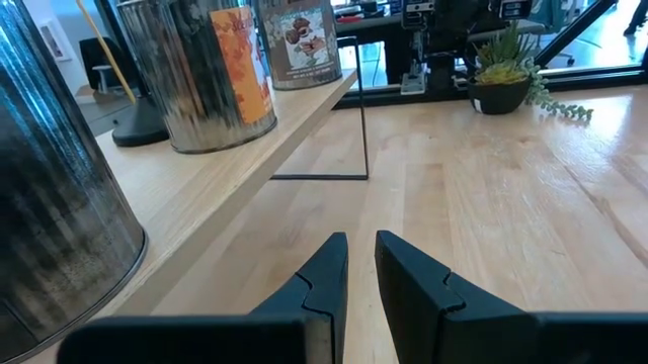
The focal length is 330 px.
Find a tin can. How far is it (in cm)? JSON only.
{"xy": [194, 41], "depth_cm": 17.3}
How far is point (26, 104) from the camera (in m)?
0.084
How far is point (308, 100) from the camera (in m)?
0.280
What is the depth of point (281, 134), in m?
0.214
